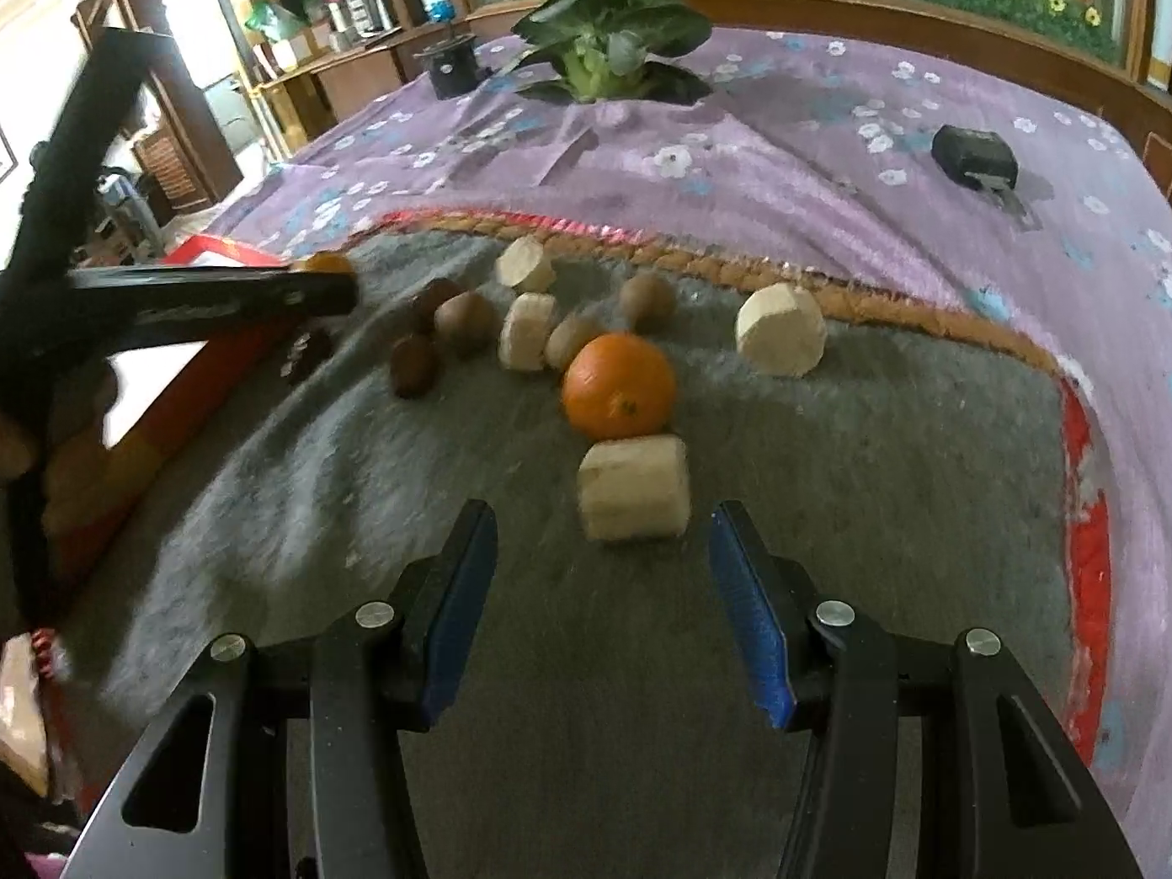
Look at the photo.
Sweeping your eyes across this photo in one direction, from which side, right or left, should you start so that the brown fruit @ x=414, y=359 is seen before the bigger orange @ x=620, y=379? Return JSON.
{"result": "left"}
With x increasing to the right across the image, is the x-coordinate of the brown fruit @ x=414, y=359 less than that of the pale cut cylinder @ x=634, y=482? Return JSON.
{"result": "yes"}
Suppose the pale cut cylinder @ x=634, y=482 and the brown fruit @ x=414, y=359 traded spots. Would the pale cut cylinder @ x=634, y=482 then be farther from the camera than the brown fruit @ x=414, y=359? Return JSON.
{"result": "yes"}
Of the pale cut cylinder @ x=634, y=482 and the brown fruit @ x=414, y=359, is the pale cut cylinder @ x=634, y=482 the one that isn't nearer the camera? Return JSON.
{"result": "no"}
